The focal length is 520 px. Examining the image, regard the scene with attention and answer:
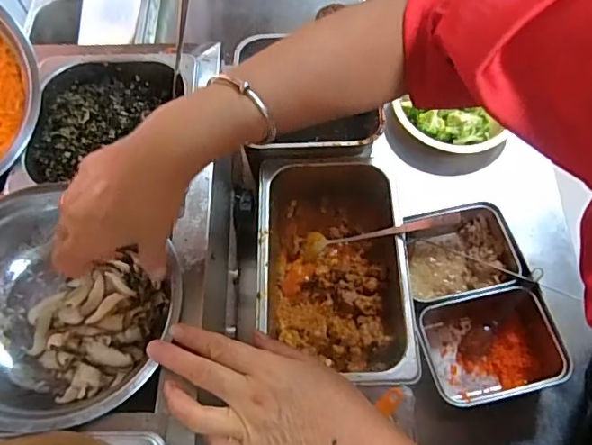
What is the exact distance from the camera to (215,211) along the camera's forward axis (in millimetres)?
599

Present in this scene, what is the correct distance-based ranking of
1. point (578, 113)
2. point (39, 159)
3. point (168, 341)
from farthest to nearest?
1. point (39, 159)
2. point (168, 341)
3. point (578, 113)

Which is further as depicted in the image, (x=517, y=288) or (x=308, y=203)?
(x=308, y=203)

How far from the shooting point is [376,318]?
56.0 centimetres

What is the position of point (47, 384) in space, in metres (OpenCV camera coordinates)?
(-0.197, 0.128, 0.408)

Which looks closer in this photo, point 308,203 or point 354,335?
point 354,335

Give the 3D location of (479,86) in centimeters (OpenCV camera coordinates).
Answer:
(10.7, -7.9, 30.0)

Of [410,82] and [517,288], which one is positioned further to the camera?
[517,288]

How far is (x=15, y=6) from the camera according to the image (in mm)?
825

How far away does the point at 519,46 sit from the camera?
0.286 metres

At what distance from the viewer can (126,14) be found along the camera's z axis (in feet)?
2.213

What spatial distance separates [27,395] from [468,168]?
0.576m

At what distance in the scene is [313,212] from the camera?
65.1 centimetres

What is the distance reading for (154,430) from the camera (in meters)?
0.371

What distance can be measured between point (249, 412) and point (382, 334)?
23.1cm

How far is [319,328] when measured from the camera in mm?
554

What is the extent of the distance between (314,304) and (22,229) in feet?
1.027

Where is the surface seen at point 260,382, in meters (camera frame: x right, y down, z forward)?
(-0.025, 0.112, 0.361)

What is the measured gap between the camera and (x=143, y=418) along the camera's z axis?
374 mm

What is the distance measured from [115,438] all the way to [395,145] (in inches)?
19.62

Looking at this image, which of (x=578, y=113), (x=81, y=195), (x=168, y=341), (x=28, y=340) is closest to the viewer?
(x=578, y=113)

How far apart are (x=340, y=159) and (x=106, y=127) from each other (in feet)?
0.865

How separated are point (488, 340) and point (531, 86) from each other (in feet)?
1.253
